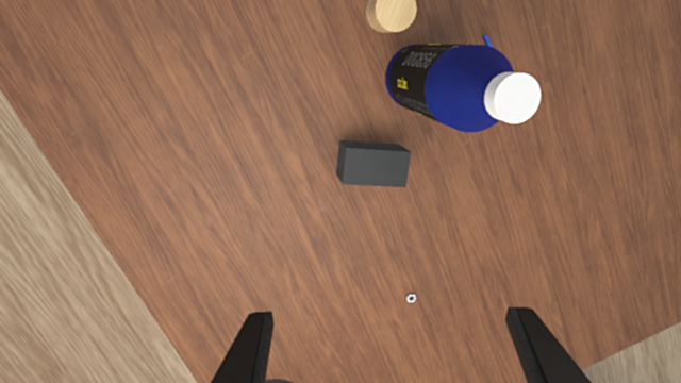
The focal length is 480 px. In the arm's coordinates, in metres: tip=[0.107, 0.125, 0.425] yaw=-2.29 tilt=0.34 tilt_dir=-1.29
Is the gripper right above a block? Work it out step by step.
Block: at (372, 164)
Going straight down, the gripper lands at: (296, 128)
Gap right in the picture ≈ 0.067 m
Gap up in the picture ≈ -0.032 m
Picture right, in the arm's axes = (cos(yaw), sin(yaw)) = (cos(-2.29), sin(-2.29)) = (-0.659, -0.752)
Picture up, in the arm's axes = (-sin(yaw), cos(yaw)) = (0.752, -0.659)
Move = gap right × picture right + gap up × picture up = 0.067 × (-0.659, -0.752) + (-0.032) × (0.752, -0.659) = (-0.068, -0.029) m
Goal = tip + move = (0.107, 0.125) + (-0.068, -0.029) = (0.039, 0.096) m
Length of the move = √((-0.068)² + (-0.029)²) = 0.074 m
Lined up (within 0.02 m)? 0.074 ≥ 0.02, so no
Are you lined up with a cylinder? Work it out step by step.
Cylinder: at (391, 14)
Going straight down, the gripper lands at: (296, 128)
Gap right in the picture ≈ 0.085 m
Gap up in the picture ≈ 0.101 m
Picture right, in the arm's axes = (cos(yaw), sin(yaw)) = (cos(-2.29), sin(-2.29)) = (-0.659, -0.752)
Picture up, in the arm's axes = (-sin(yaw), cos(yaw)) = (0.752, -0.659)
Move = gap right × picture right + gap up × picture up = 0.085 × (-0.659, -0.752) + 0.101 × (0.752, -0.659) = (0.020, -0.130) m
Goal = tip + move = (0.107, 0.125) + (0.020, -0.130) = (0.127, -0.005) m
Length of the move = √(0.020² + (-0.130)²) = 0.132 m
Lined up (within 0.02 m)? 0.132 ≥ 0.02, so no
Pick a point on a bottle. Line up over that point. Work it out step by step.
Bottle: at (461, 85)
Going straight down, the gripper lands at: (296, 128)
Gap right in the picture ≈ 0.100 m
Gap up in the picture ≈ 0.049 m
Picture right, in the arm's axes = (cos(yaw), sin(yaw)) = (cos(-2.29), sin(-2.29)) = (-0.659, -0.752)
Picture up, in the arm's axes = (-sin(yaw), cos(yaw)) = (0.752, -0.659)
Move = gap right × picture right + gap up × picture up = 0.100 × (-0.659, -0.752) + 0.049 × (0.752, -0.659) = (-0.029, -0.107) m
Goal = tip + move = (0.107, 0.125) + (-0.029, -0.107) = (0.078, 0.018) m
Length of the move = √((-0.029)² + (-0.107)²) = 0.111 m
Lined up to begin with (within 0.02 m)? 0.111 ≥ 0.02, so no
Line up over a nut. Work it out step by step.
Nut: at (412, 299)
Going straight down, the gripper lands at: (296, 128)
Gap right in the picture ≈ 0.119 m
Gap up in the picture ≈ -0.203 m
Picture right, in the arm's axes = (cos(yaw), sin(yaw)) = (cos(-2.29), sin(-2.29)) = (-0.659, -0.752)
Picture up, in the arm's axes = (-sin(yaw), cos(yaw)) = (0.752, -0.659)
Move = gap right × picture right + gap up × picture up = 0.119 × (-0.659, -0.752) + (-0.203) × (0.752, -0.659) = (-0.231, 0.044) m
Goal = tip + move = (0.107, 0.125) + (-0.231, 0.044) = (-0.124, 0.169) m
Length of the move = √((-0.231)² + 0.044²) = 0.235 m
Lined up to begin with (within 0.02 m)? 0.235 ≥ 0.02, so no
